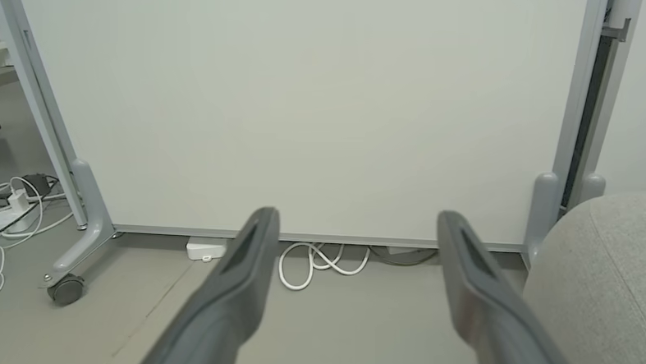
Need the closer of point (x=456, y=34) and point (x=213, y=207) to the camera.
point (x=456, y=34)
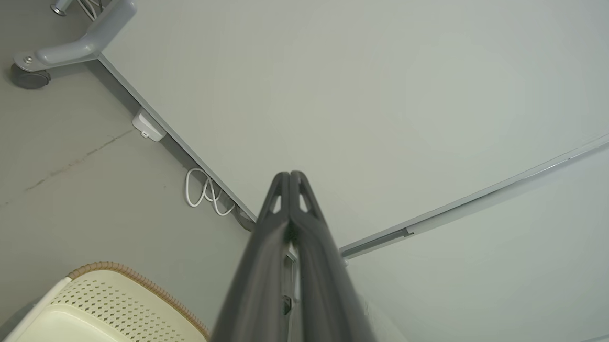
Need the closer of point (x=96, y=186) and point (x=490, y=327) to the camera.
point (x=96, y=186)
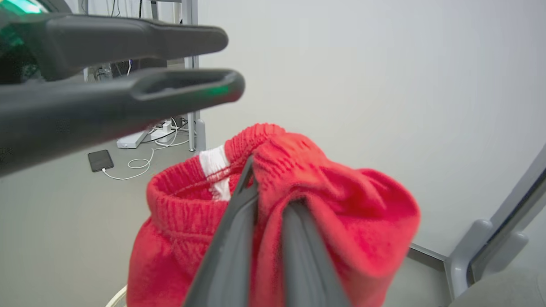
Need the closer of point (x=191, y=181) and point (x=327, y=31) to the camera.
point (x=191, y=181)
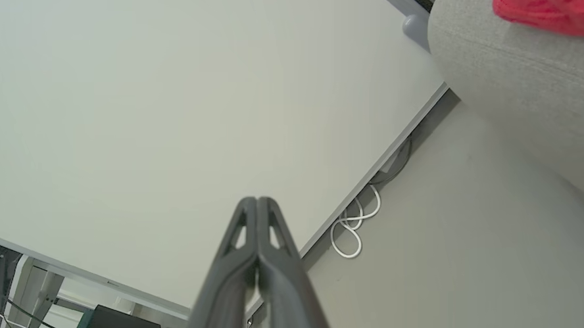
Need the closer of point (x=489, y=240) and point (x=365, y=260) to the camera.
point (x=489, y=240)
